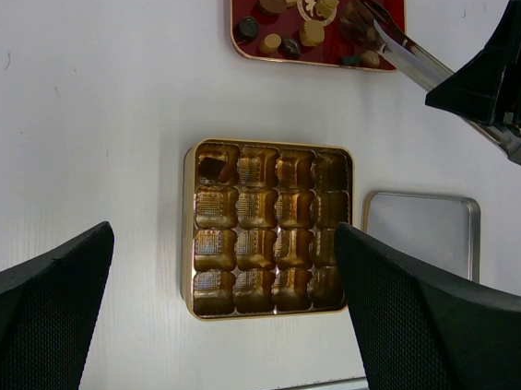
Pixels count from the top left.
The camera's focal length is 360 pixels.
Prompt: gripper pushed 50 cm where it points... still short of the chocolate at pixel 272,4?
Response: No

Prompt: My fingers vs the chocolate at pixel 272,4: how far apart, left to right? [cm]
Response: 5.4 cm right

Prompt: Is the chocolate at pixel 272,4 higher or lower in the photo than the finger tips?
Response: Higher

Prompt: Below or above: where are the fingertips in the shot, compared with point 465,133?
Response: Below

